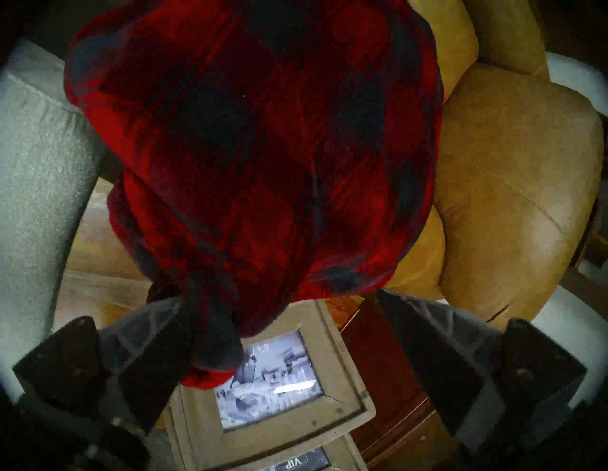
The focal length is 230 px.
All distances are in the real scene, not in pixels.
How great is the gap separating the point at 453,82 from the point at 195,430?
91.6cm

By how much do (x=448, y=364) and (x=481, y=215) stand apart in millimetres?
582

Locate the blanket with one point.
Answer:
(263, 148)

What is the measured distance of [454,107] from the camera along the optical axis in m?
0.562

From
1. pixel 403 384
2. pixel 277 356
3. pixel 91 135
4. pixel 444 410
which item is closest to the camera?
pixel 444 410

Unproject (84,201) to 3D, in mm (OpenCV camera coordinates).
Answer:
(-276, -37, 251)

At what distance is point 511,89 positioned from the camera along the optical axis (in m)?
0.490

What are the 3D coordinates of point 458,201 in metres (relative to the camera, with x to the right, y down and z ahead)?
(0.386, -0.074, 0.530)

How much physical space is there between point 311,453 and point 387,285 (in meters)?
0.423

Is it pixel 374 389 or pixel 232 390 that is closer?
pixel 232 390

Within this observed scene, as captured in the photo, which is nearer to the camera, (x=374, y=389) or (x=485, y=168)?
(x=485, y=168)

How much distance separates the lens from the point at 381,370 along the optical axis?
112.8 cm

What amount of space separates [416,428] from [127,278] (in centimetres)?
130.0

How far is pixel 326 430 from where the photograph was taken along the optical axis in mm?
308

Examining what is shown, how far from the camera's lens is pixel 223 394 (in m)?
0.331

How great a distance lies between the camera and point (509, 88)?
494 mm

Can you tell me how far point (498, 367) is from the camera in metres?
0.049

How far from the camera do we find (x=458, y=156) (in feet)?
1.747
